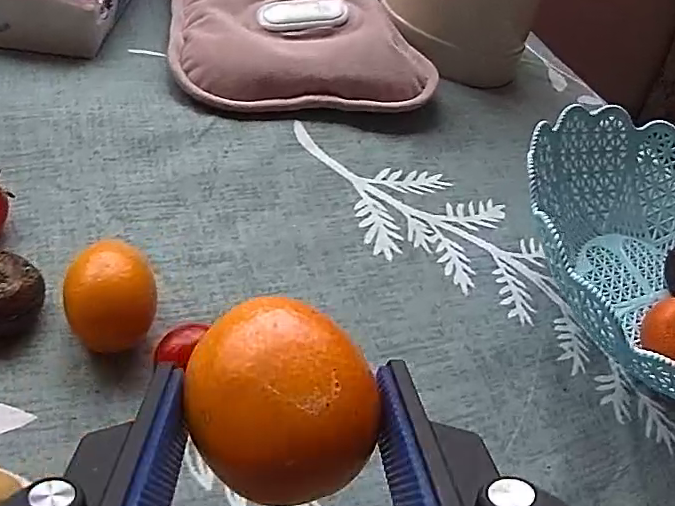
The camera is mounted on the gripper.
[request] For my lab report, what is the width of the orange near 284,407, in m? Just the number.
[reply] 0.038
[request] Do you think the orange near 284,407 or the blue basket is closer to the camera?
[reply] orange
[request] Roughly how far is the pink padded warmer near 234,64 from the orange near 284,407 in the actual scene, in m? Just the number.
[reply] 0.291
